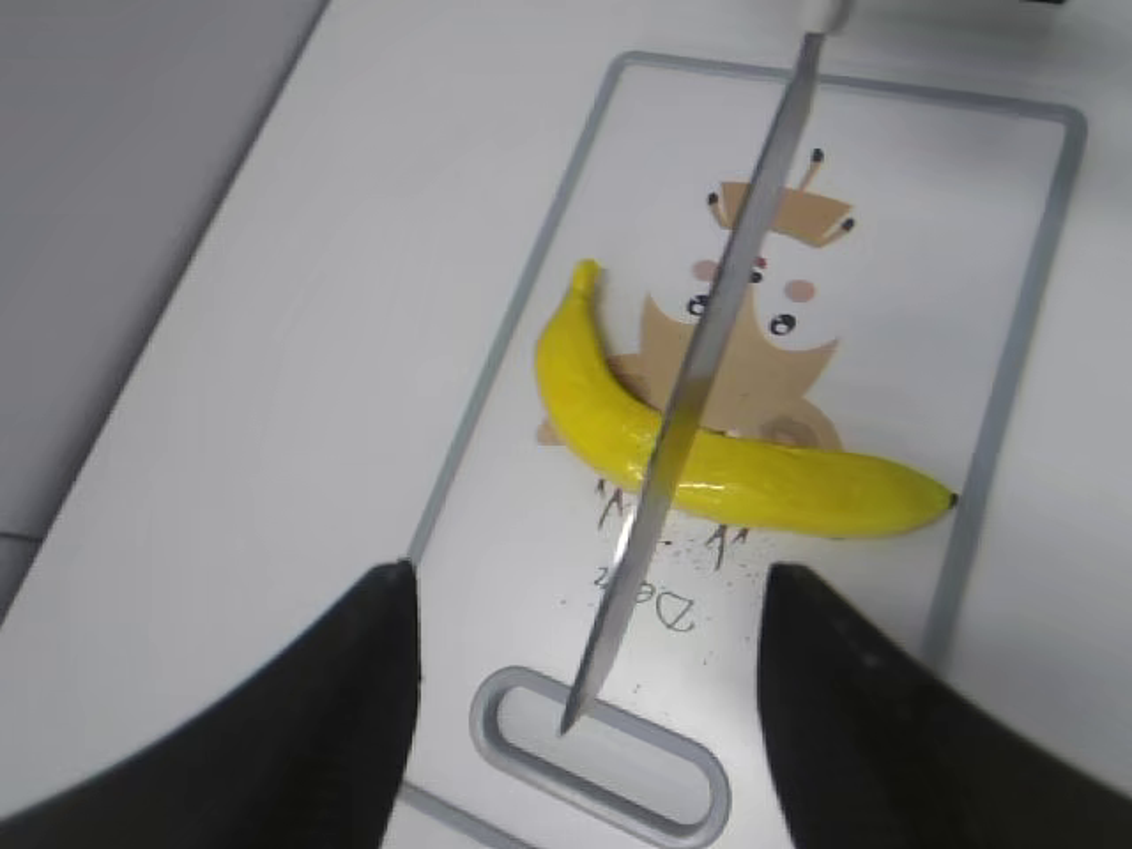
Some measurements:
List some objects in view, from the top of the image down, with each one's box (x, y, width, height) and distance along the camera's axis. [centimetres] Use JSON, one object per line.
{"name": "white cutting board", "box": [407, 62, 660, 785], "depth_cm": 37.6}
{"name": "yellow banana", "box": [536, 260, 419, 278], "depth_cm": 34.2}

